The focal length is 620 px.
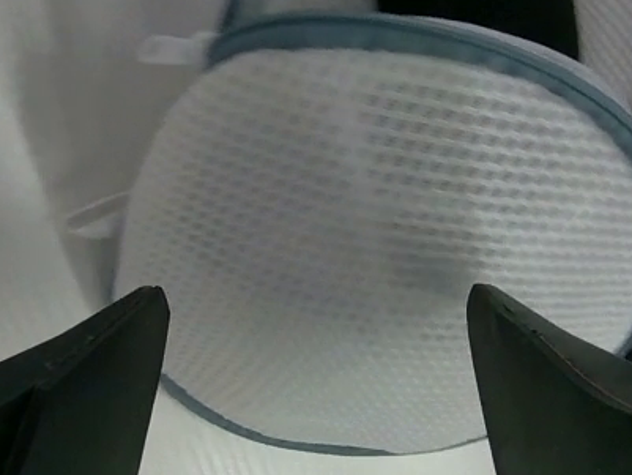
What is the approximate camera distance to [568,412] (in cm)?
9.0

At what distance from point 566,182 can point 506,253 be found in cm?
2.2

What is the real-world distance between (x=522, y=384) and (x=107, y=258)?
4.95 inches

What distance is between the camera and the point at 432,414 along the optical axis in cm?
18.5

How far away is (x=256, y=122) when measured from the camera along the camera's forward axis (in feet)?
0.459

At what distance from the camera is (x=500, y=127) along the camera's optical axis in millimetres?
133

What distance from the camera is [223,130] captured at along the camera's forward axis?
0.471ft

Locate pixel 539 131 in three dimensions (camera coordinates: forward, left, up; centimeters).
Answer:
(13.5, -4.9, 2.3)

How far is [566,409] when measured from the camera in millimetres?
91

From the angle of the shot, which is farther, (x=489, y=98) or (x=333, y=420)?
(x=333, y=420)

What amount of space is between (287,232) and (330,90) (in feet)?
0.123

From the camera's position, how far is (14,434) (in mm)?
77

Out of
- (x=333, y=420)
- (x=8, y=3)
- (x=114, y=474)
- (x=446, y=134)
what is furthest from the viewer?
(x=333, y=420)

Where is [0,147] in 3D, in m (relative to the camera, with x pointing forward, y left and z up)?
(0.160, 0.083, 0.024)

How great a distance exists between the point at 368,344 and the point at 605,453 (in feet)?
0.305

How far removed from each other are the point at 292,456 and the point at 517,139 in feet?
0.558

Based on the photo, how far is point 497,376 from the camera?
0.411ft

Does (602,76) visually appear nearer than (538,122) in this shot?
No

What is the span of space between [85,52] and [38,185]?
3.9cm

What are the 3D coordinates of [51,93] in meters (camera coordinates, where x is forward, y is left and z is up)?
(0.166, 0.072, 0.039)

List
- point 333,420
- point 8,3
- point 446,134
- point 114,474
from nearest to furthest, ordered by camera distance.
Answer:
point 114,474 → point 446,134 → point 8,3 → point 333,420

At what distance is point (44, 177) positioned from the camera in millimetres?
168
